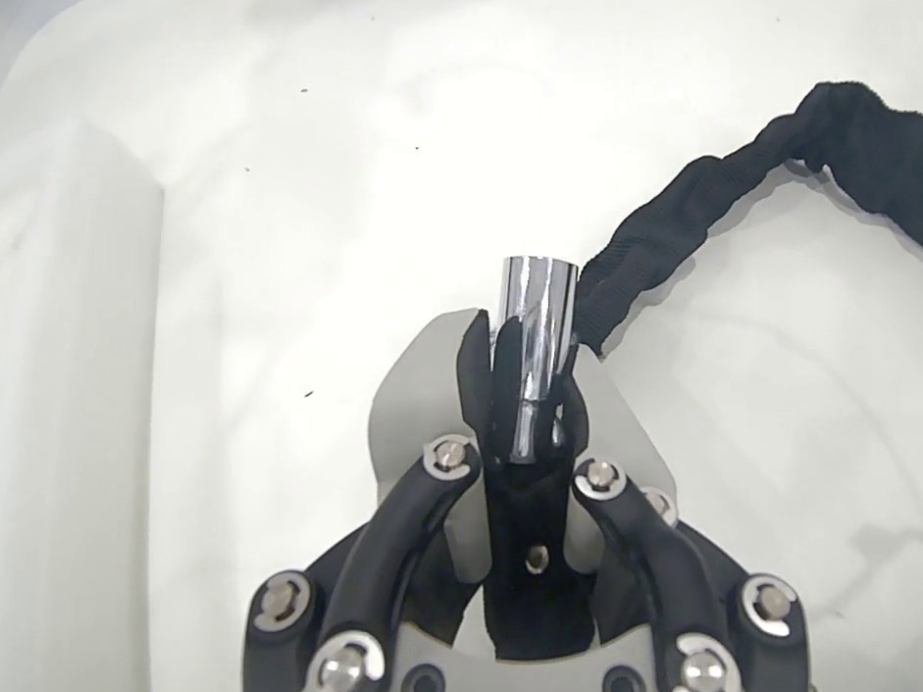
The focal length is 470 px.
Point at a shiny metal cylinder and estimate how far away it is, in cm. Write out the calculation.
Pixel: (538, 286)
Opposite edges: (519, 463), (542, 257)
Size in the image = √((542 - 519)² + (463 - 257)²) = 207 px
Actual size ≈ 5.1 cm
Depth = focal length × actual size / size in the image = 470 × 5.1 / 207 = 11.6 cm
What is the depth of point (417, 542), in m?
0.075
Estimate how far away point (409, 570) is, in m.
0.071
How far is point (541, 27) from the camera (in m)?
0.234
